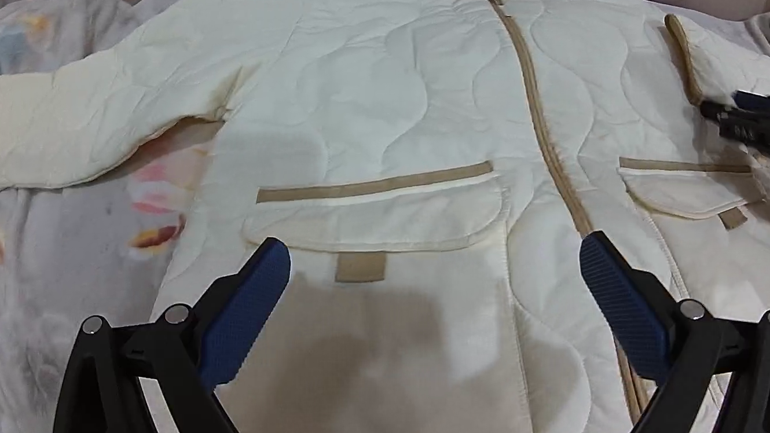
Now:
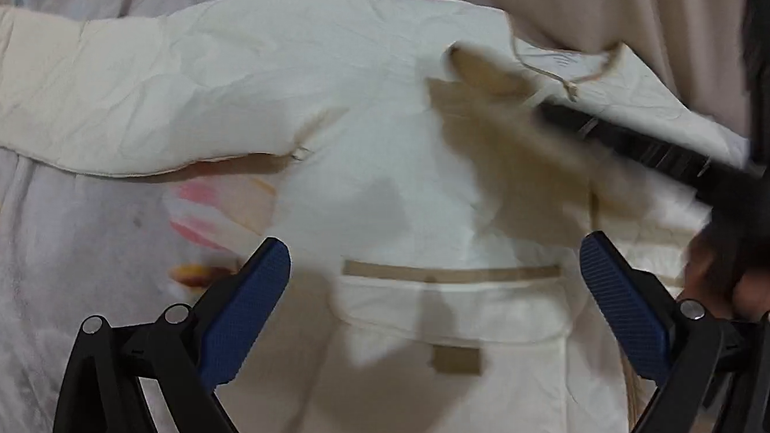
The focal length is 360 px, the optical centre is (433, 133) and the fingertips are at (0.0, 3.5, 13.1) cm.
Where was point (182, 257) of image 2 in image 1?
[140, 227]
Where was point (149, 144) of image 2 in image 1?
[110, 143]
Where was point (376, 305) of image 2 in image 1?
[284, 225]
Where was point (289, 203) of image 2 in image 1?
[214, 155]
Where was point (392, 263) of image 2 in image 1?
[303, 185]
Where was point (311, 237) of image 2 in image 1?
[231, 177]
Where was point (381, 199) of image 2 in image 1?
[295, 132]
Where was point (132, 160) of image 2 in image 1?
[99, 160]
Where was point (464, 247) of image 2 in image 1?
[379, 158]
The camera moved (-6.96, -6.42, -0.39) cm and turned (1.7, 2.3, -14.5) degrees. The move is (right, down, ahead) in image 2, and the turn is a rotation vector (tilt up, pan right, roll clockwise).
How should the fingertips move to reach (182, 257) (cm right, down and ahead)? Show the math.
Same point in image 1: (140, 227)
Lens distortion: too large to triangulate
Depth ≈ 19.2 cm
Right of the camera ≈ -17.2 cm
Down from the camera ≈ 8.6 cm
Offset = (right, down, depth) - fingertips = (-17.2, 8.6, 19.2) - (0.0, 3.5, 13.1) = (-17.2, 5.1, 6.1) cm
If I closed now, would that point be between the fingertips? no
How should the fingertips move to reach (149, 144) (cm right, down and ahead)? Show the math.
Same point in image 1: (110, 143)
Lens distortion: too large to triangulate
Depth ≈ 22.2 cm
Right of the camera ≈ -22.8 cm
Down from the camera ≈ 0.9 cm
Offset = (right, down, depth) - fingertips = (-22.8, 0.9, 22.2) - (0.0, 3.5, 13.1) = (-22.8, -2.6, 9.1) cm
If I closed now, would that point be between the fingertips? no
